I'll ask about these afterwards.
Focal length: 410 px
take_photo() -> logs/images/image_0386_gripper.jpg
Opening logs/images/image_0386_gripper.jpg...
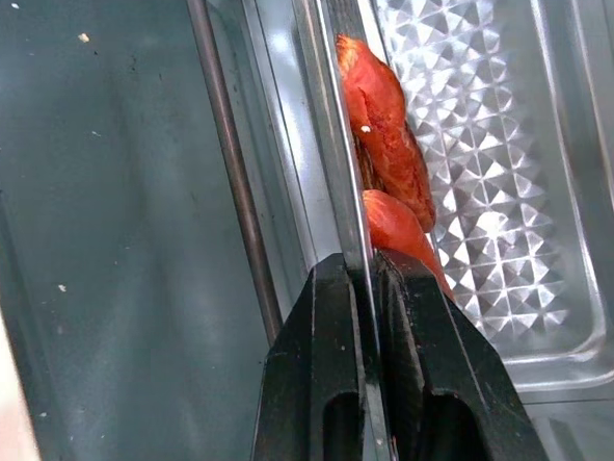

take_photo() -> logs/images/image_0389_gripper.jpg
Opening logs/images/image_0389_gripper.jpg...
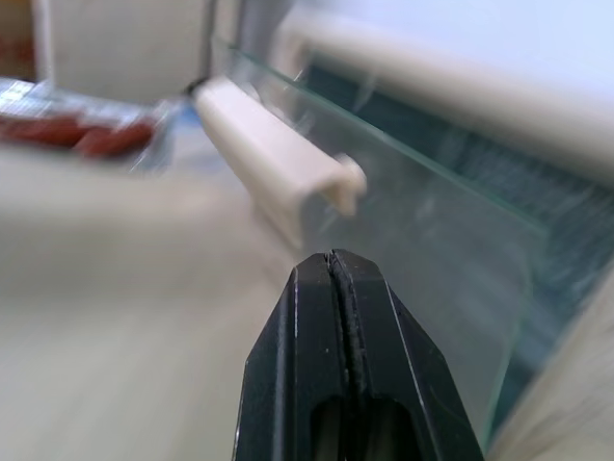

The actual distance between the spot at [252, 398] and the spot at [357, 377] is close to 1.6 centimetres.
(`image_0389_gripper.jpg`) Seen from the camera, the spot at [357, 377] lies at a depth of 5.9 centimetres.
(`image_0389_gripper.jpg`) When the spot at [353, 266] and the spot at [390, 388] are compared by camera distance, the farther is the spot at [353, 266].
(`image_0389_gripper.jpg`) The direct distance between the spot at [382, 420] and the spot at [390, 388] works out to 0.5 centimetres.
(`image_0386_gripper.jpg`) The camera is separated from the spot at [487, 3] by 18.6 centimetres.
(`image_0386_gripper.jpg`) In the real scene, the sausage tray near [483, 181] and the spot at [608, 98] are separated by 6.0 centimetres, point to point.
